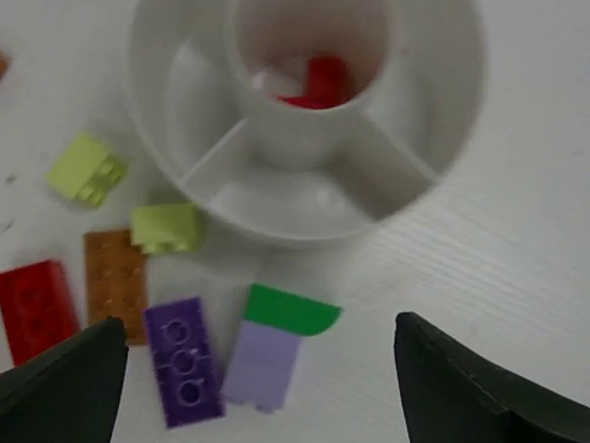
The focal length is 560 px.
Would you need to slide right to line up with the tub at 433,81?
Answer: yes
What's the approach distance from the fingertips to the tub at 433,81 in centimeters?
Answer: 17.1 centimeters
